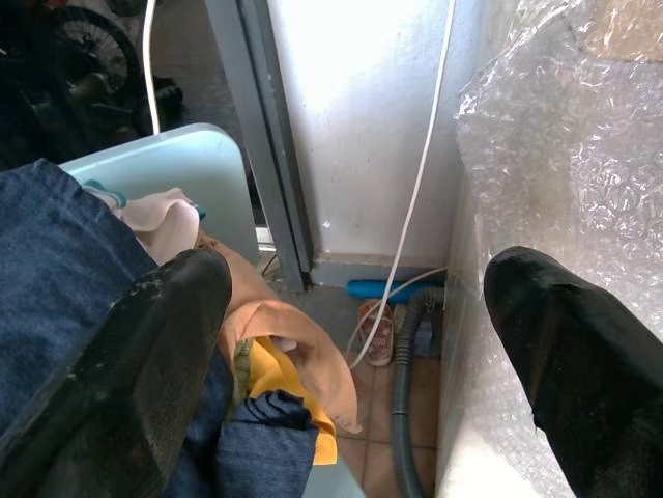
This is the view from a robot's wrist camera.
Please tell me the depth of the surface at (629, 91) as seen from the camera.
Approximately 14.3 centimeters
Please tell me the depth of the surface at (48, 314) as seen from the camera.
Approximately 17.8 centimeters
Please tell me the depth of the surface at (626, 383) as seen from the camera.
Approximately 6.0 centimeters
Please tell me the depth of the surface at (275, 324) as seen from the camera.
Approximately 25.6 centimeters
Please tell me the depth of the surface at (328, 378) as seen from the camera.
Approximately 30.5 centimeters
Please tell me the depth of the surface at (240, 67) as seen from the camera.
Approximately 69.1 centimeters
